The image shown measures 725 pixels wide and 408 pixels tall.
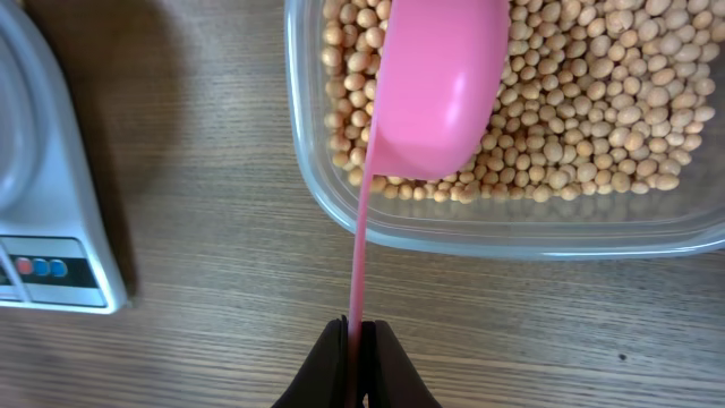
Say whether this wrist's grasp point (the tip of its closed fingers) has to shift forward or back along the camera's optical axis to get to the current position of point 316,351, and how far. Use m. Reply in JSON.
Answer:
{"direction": "back", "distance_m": 0.021}

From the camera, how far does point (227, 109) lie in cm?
20.7

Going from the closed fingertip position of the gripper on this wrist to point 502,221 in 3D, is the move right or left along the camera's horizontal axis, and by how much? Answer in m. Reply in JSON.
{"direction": "right", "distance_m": 0.053}

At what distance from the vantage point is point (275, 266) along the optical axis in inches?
9.08

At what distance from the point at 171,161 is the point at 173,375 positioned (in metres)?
0.166

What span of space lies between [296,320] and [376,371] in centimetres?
18.3

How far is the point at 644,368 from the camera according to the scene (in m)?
0.204

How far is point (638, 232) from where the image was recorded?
12.0 cm

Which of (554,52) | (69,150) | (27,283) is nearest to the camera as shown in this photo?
(554,52)

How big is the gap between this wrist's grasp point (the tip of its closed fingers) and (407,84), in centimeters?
7.3

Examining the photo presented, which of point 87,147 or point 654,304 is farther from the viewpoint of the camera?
point 87,147

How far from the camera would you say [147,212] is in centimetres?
23.7

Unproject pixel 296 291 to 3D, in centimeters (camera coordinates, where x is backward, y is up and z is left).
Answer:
(-23.3, -5.6, 4.0)

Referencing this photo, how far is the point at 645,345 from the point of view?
0.656ft

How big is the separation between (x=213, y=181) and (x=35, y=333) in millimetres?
219

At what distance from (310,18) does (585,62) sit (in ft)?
0.347

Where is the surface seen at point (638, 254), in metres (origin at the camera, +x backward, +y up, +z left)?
(-0.119, -0.017, -0.091)

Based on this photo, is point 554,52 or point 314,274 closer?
point 554,52

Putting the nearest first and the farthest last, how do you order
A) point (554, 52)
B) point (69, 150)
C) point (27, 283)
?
point (554, 52) < point (69, 150) < point (27, 283)

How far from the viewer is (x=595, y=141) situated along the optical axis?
14.4cm

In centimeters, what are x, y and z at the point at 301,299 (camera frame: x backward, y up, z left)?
(-23.4, -6.1, 3.6)

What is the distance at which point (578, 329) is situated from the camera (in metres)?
0.205

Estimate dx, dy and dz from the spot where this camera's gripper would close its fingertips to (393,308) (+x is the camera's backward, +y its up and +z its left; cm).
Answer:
(-12.8, -2.9, -2.1)

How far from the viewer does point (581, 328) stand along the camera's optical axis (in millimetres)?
204

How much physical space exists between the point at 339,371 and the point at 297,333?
0.186 meters

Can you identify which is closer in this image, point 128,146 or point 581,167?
point 581,167

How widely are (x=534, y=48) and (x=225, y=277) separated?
0.214 metres
